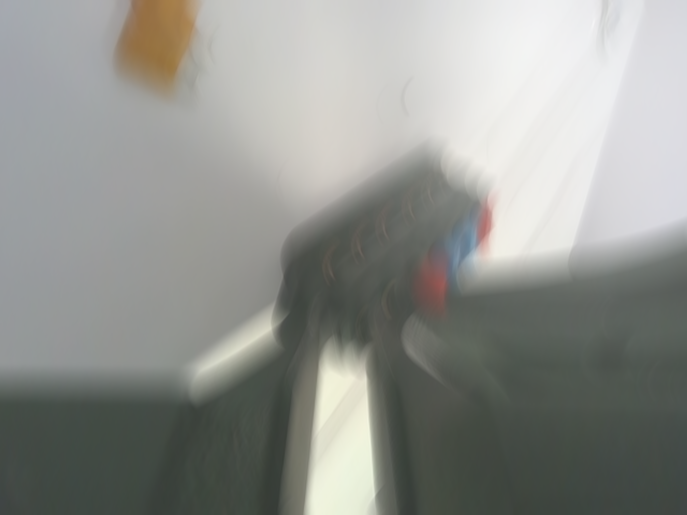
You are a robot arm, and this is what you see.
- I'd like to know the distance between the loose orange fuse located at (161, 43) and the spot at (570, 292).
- Approximately 12.7 cm.
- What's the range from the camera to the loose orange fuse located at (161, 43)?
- It's about 9.0 cm away.
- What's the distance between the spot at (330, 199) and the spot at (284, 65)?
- My estimate is 4.9 cm.
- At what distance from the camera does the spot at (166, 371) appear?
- It's about 12.3 cm away.
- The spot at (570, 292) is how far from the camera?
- Depth: 12.6 cm.
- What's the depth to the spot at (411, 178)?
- 17.4 cm, roughly.
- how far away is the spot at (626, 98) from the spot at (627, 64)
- I'd say 4.2 cm.
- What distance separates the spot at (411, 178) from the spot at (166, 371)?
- approx 11.6 cm
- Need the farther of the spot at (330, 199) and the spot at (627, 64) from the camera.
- The spot at (627, 64).
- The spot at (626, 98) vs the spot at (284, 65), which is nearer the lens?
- Looks like the spot at (284, 65).
